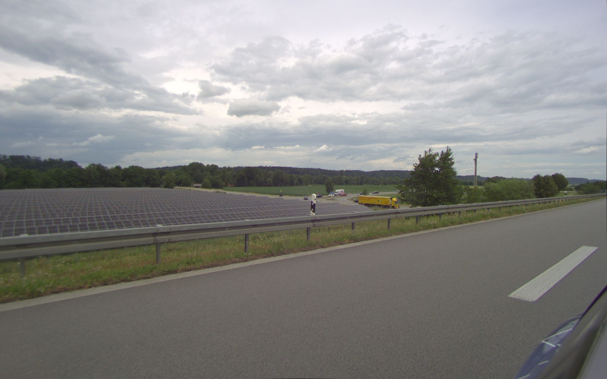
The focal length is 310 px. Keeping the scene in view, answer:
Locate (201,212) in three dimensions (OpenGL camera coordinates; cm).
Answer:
(-2102, -544, -6731)

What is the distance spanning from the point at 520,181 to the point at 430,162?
18177 mm

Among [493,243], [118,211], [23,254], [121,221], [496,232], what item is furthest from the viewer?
[118,211]

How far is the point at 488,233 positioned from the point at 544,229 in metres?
2.61

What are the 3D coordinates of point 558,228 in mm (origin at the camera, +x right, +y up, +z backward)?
(9591, -1501, -11606)

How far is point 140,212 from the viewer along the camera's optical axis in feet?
222

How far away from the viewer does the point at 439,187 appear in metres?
26.7

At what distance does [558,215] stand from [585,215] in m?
2.11

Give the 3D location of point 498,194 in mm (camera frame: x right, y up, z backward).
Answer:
(23788, -1009, -37593)

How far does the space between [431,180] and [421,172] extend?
189cm

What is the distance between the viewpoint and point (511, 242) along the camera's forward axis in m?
8.48

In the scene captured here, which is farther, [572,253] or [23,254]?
[572,253]

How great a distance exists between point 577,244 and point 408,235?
165 inches

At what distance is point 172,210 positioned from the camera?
7172cm

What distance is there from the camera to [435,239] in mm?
8947

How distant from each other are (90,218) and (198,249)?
24.1m

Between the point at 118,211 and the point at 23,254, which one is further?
the point at 118,211

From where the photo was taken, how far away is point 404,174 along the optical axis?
2794 centimetres

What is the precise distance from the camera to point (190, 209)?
246ft

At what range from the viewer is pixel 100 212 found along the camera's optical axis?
63.4m

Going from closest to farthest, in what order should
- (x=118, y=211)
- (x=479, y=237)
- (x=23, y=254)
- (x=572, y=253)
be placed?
(x=23, y=254) < (x=572, y=253) < (x=479, y=237) < (x=118, y=211)

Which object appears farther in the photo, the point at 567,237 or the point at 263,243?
the point at 263,243

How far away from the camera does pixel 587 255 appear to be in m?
6.86
